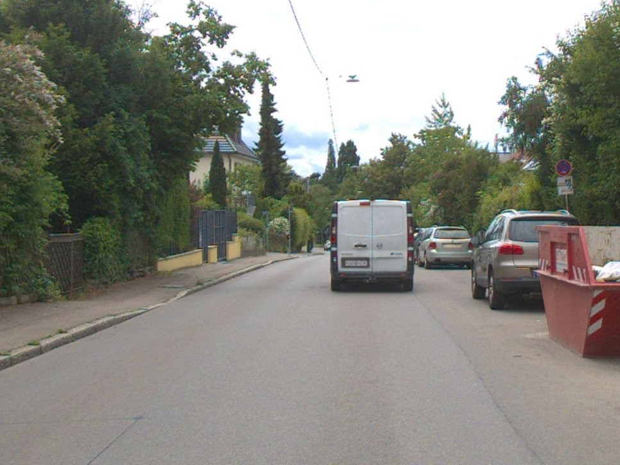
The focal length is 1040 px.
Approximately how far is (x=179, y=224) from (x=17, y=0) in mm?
10915

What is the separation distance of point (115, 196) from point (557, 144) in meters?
12.8

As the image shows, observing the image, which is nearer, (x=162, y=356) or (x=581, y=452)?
(x=581, y=452)

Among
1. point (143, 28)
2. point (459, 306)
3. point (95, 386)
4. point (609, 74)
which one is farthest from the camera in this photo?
point (143, 28)

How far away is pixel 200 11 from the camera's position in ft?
87.7

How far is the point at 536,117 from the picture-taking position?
3078cm

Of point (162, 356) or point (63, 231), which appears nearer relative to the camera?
point (162, 356)

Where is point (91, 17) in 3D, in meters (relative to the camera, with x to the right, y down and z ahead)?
(-5.16, -4.87, 24.92)

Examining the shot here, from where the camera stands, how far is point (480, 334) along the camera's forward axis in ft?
45.4

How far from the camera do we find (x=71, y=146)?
73.3ft

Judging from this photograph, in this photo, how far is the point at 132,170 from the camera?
23536 mm

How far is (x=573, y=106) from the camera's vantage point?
24750mm

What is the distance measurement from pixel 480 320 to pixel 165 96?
1239cm

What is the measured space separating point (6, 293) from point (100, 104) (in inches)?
301

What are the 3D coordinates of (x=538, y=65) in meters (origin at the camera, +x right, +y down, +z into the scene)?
(7.48, -5.23, 33.52)

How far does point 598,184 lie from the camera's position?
931 inches

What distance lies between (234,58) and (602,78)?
10.5m

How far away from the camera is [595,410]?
322 inches

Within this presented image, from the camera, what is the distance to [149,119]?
95.5 ft

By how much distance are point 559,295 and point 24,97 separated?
8779 millimetres

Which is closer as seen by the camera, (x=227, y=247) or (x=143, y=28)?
(x=143, y=28)

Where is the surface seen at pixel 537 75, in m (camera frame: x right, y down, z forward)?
(7.09, -4.67, 31.83)

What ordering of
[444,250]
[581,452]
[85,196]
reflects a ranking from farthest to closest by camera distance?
[444,250] > [85,196] > [581,452]
